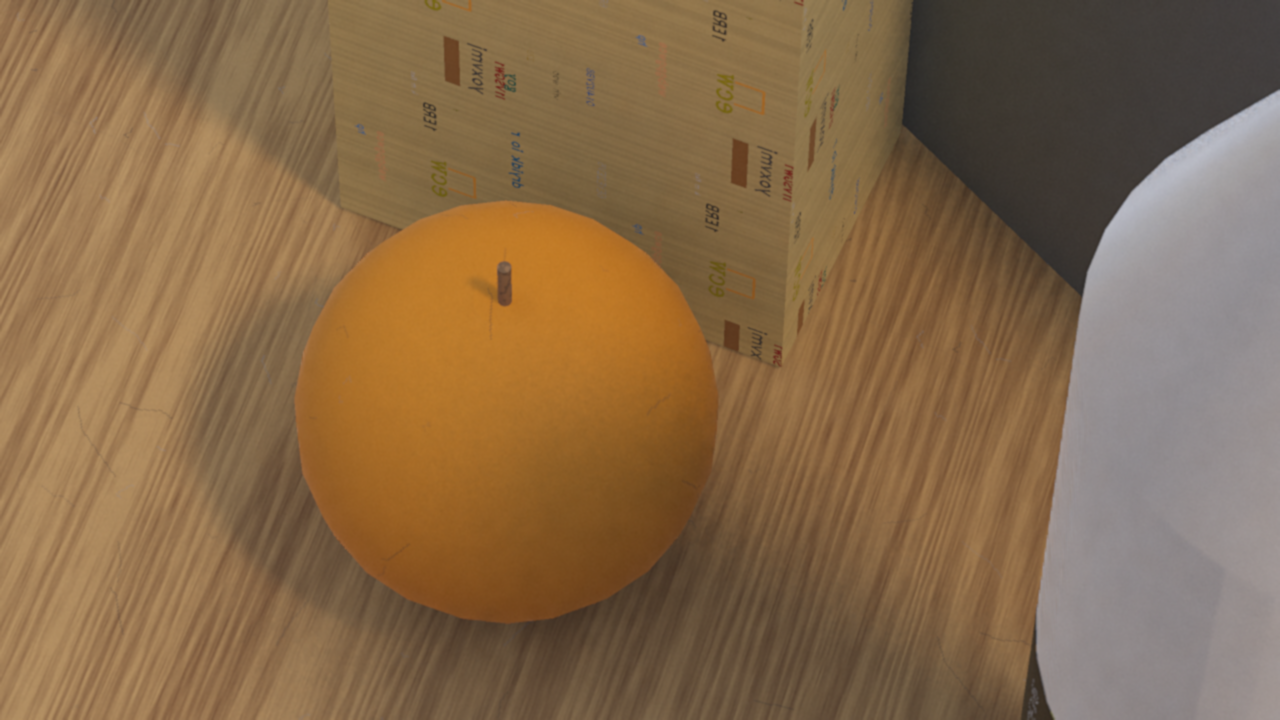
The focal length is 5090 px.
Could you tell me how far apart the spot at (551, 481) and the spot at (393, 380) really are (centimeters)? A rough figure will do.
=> 3 cm
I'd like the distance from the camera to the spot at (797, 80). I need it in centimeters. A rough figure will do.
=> 90 cm
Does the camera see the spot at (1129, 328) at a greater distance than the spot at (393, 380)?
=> no
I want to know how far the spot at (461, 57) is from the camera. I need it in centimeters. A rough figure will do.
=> 93 cm
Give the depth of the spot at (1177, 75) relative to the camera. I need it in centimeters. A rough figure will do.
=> 90 cm
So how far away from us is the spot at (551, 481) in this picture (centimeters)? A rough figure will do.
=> 89 cm
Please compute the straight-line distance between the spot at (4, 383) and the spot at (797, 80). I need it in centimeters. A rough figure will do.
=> 17 cm
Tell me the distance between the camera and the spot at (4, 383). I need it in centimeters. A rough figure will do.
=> 97 cm
